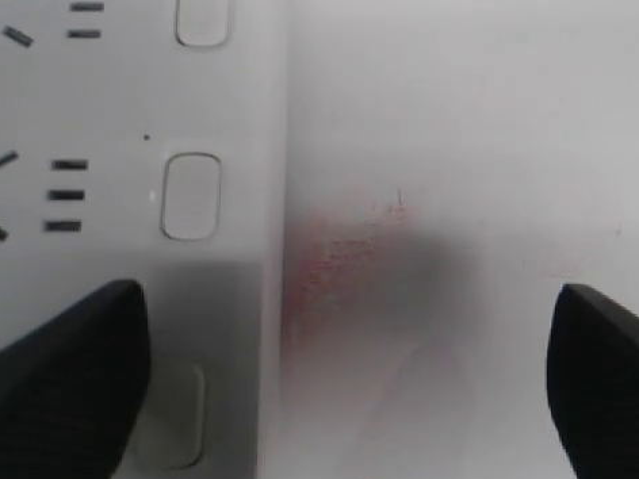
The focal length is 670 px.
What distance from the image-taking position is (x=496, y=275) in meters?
0.162

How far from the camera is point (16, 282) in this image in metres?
0.136

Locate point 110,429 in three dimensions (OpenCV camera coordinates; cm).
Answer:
(-3.3, 3.0, 11.0)

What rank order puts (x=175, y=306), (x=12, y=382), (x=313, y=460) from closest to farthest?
(x=12, y=382), (x=175, y=306), (x=313, y=460)

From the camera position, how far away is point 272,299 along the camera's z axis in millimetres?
148

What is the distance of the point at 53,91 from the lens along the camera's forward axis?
0.142 m

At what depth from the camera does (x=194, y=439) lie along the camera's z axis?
0.425ft

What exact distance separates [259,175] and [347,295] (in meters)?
0.041

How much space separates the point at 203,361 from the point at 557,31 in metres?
0.120

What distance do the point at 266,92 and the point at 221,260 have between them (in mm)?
37

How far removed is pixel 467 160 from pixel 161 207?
77 millimetres

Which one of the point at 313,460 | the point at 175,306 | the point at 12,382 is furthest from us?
the point at 313,460

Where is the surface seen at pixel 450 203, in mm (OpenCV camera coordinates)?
(33, -9, 165)

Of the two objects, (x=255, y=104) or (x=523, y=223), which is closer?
(x=255, y=104)

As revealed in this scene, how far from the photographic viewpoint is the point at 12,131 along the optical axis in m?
0.141

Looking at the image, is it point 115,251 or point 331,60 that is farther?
point 331,60

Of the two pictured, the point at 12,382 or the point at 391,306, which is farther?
the point at 391,306

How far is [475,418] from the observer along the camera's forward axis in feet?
0.517

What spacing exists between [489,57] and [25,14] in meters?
0.111

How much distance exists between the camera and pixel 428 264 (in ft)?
0.535

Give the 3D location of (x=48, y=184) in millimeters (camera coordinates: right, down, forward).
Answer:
(-55, -11, 138)

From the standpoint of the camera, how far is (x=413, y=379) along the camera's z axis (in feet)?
0.524

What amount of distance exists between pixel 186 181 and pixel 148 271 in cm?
1.9
